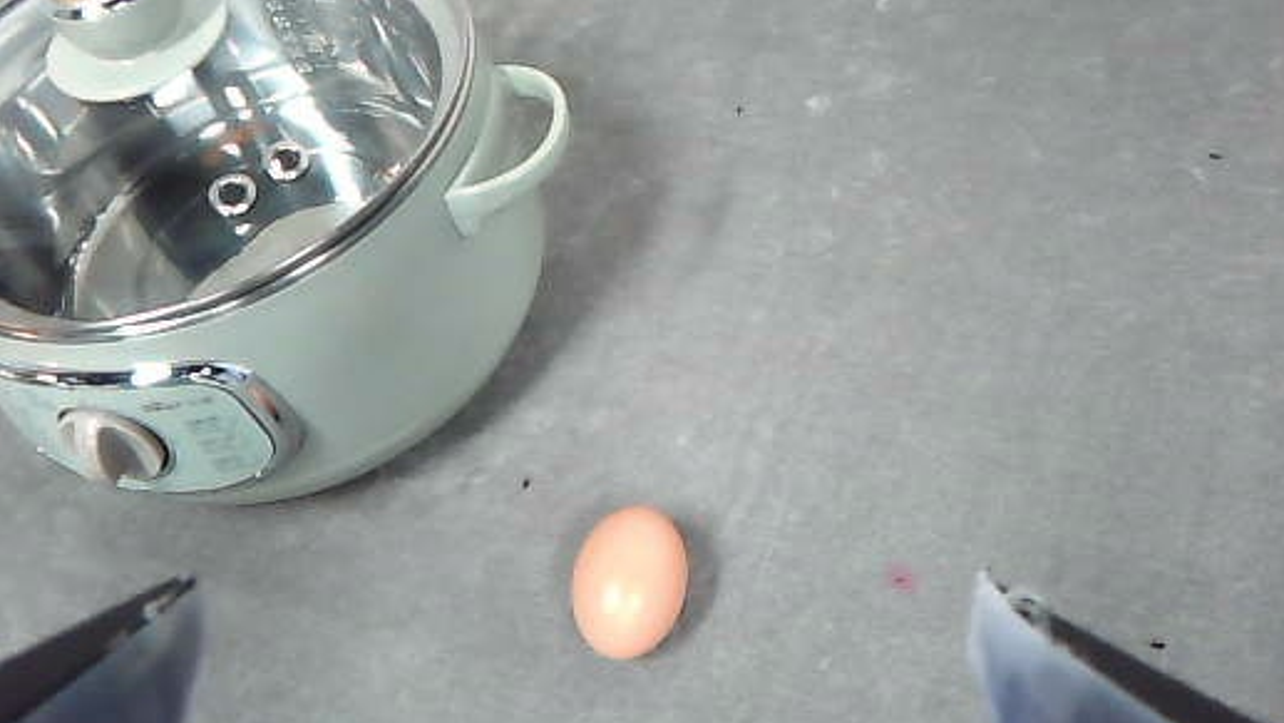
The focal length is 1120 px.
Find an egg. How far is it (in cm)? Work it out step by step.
Location: (629, 580)
Edges: (629, 508), (629, 657)
Size in the image = 657 - 508 = 149 px
Actual size ≈ 5.5 cm
Distance from the camera = focal length * actual size / size in the image = 1120 * 5.5 / 149 = 41.3 cm
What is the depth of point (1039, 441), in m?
0.45
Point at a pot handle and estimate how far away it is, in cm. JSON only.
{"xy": [480, 197], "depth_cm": 40.8}
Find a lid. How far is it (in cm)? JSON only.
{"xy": [222, 90], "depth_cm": 51.2}
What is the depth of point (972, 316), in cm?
48.4
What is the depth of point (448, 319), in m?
0.44
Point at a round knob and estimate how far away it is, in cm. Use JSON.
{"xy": [110, 445], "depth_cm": 40.6}
